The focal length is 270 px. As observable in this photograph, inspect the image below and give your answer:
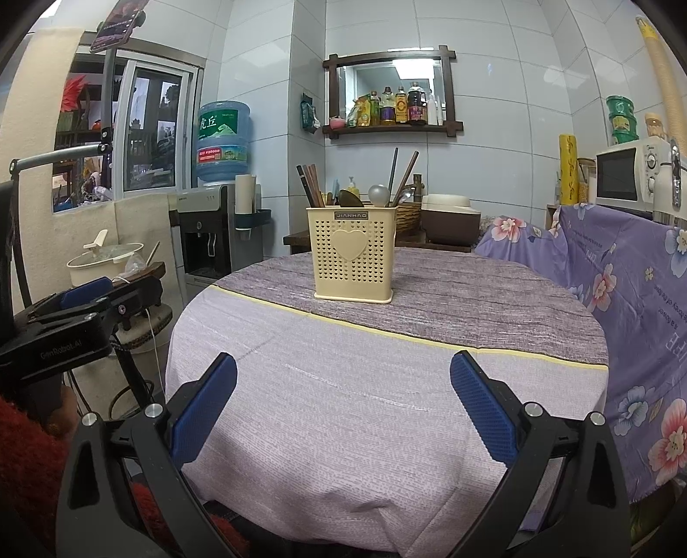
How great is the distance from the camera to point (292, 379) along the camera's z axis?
25.4 cm

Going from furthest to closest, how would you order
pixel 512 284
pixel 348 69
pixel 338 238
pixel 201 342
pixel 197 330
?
1. pixel 348 69
2. pixel 512 284
3. pixel 338 238
4. pixel 197 330
5. pixel 201 342

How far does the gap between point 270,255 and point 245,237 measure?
220mm

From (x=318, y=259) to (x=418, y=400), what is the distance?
0.937ft

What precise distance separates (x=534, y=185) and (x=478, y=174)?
332mm

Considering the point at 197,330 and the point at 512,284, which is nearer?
the point at 197,330

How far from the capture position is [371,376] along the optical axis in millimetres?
256

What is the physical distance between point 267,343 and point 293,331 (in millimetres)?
42

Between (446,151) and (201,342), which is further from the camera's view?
(446,151)

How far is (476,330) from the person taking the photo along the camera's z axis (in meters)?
0.330

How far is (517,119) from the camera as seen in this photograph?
101.1cm

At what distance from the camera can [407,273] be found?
58.5 centimetres

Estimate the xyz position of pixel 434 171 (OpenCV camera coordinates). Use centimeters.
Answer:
(48.3, -57.2, 128.0)

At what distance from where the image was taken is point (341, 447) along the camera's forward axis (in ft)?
0.559

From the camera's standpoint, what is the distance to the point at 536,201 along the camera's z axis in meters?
1.112

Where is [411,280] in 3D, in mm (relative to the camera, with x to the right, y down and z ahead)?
(141, 3, 541)

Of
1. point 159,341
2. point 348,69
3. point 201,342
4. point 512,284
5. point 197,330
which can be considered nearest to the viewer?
point 201,342

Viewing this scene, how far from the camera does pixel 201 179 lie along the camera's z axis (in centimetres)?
107.3

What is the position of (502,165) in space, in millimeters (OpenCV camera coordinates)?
(835, -594, 1135)

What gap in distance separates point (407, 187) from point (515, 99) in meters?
0.849

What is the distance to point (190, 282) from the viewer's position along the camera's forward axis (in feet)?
3.805

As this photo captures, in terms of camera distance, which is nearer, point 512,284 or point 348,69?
point 512,284

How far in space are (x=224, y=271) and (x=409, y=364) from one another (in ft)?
3.346
